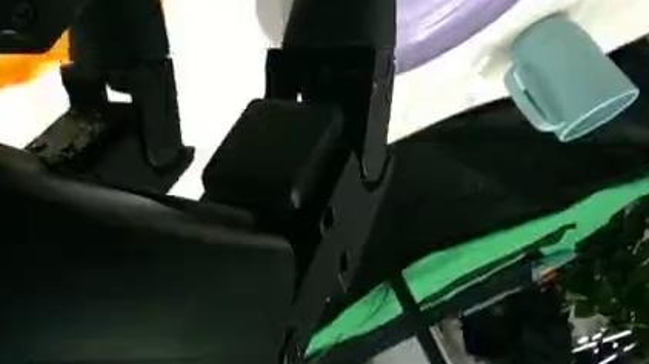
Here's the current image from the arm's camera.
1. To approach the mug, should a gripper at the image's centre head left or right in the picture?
right
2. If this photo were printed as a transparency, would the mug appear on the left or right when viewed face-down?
left
